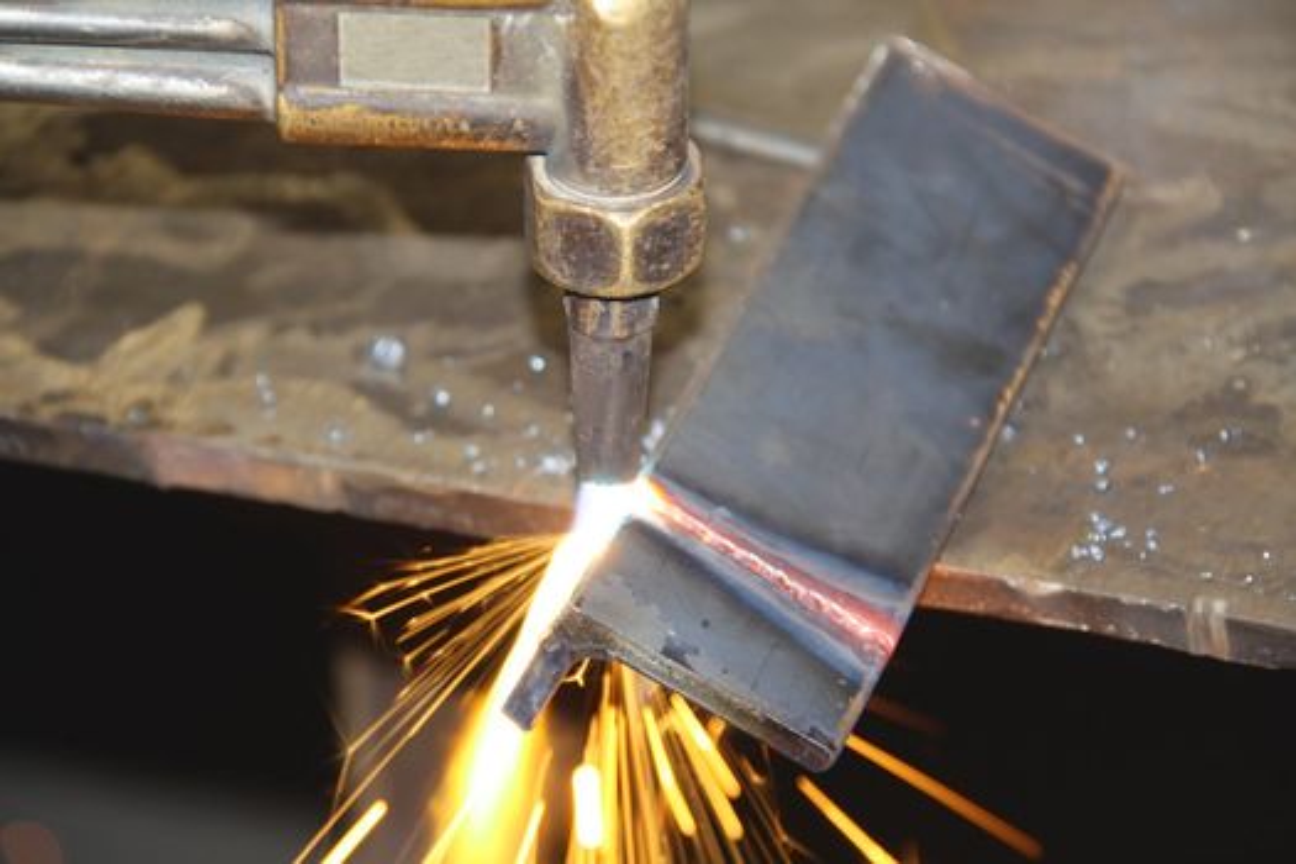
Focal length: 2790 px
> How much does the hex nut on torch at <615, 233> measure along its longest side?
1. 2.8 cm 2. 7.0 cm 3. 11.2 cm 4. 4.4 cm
1
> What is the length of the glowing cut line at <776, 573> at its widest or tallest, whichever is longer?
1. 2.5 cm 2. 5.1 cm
2
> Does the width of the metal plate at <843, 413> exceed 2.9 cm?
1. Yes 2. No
1
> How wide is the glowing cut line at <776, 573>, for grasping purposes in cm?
0.5 cm.
